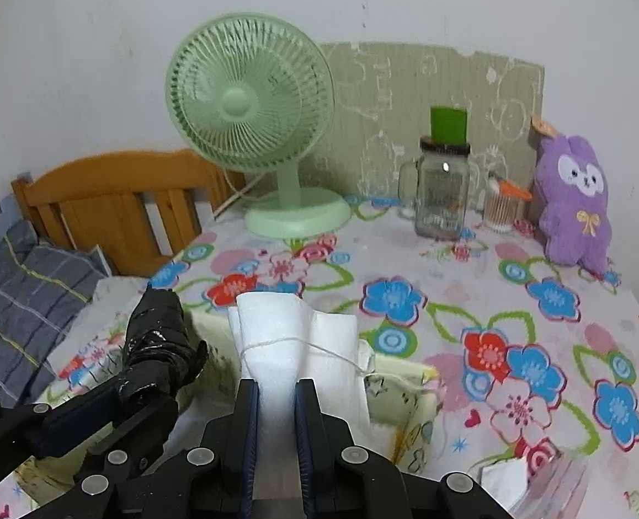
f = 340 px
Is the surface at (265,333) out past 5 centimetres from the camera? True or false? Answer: true
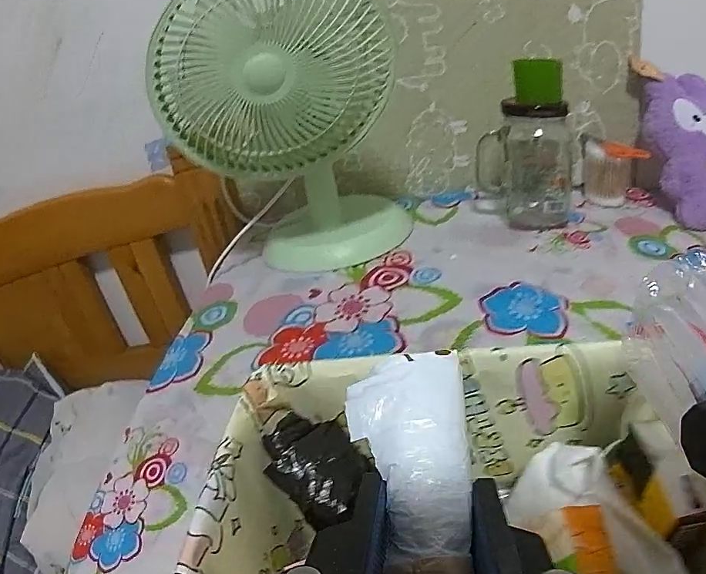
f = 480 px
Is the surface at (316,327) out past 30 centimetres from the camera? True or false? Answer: true
